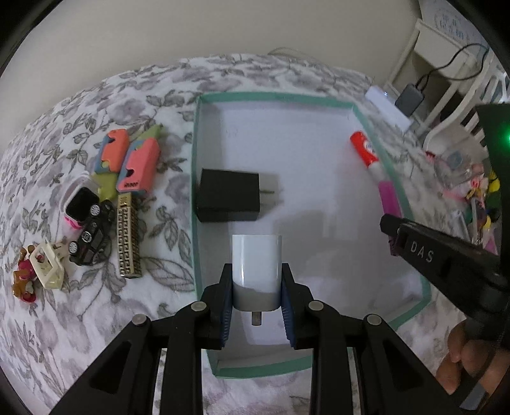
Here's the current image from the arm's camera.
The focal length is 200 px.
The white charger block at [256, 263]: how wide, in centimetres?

Just about 2.5 centimetres.

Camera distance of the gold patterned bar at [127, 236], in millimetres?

About 147 millimetres.

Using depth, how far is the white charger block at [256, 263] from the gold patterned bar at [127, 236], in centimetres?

They're about 12.4 centimetres apart.

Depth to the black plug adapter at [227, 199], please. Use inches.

The camera is 6.0 inches from the black plug adapter at [227, 199].

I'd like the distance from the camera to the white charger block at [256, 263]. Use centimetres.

9.6 centimetres from the camera.

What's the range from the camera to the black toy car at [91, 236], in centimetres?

13.3 centimetres from the camera.

